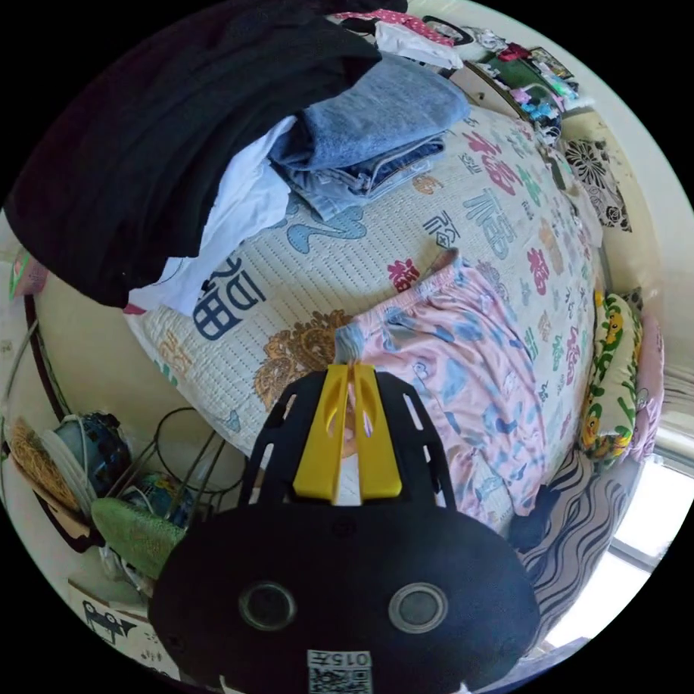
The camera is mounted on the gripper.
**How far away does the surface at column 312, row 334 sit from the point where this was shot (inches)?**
The surface at column 312, row 334 sits about 11.0 in away.

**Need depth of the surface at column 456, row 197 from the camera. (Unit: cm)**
Depth: 33.4 cm.

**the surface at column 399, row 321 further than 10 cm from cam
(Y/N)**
Y

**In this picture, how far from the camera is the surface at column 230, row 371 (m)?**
0.246 m from the camera.

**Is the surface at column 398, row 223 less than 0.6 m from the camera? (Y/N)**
Y

